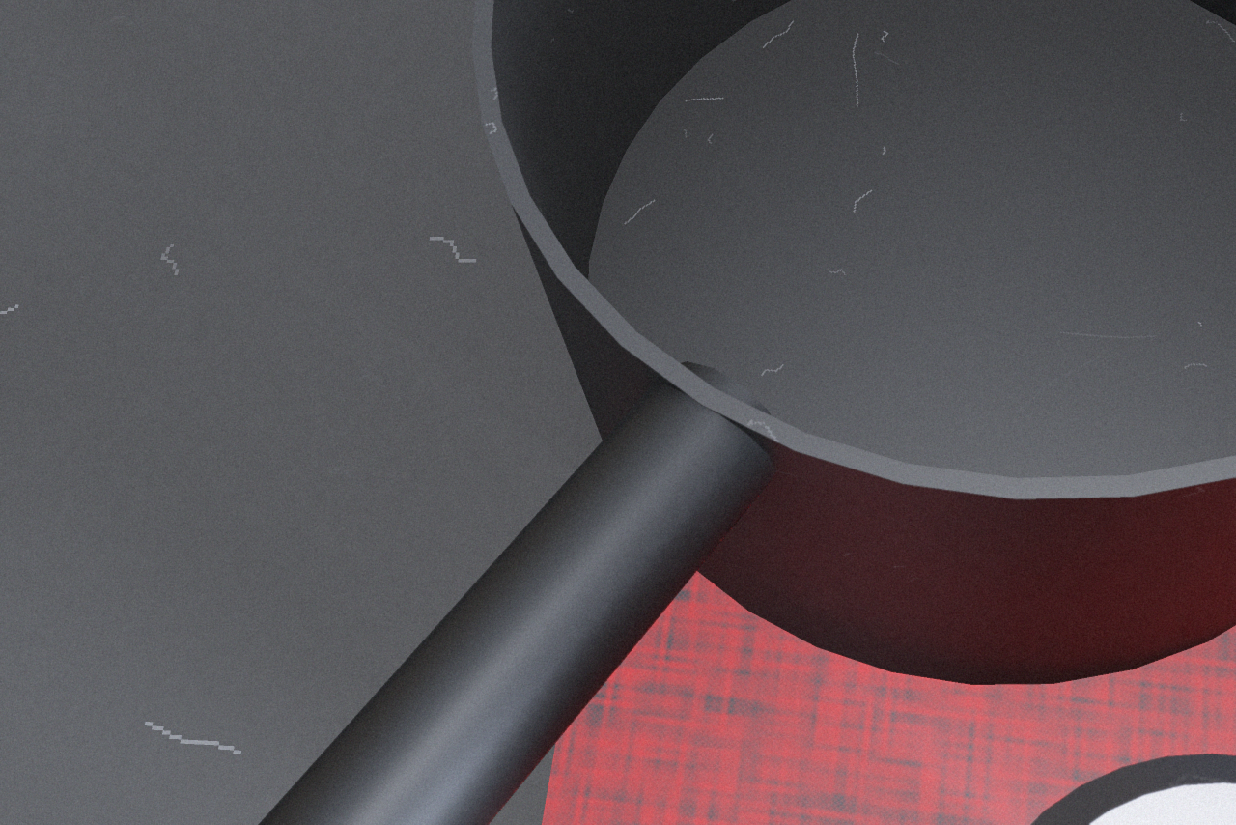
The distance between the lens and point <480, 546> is 34 cm.
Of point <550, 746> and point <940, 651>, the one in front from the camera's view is point <550, 746>.
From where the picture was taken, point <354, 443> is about 35 cm away.
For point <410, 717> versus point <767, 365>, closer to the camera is point <410, 717>.
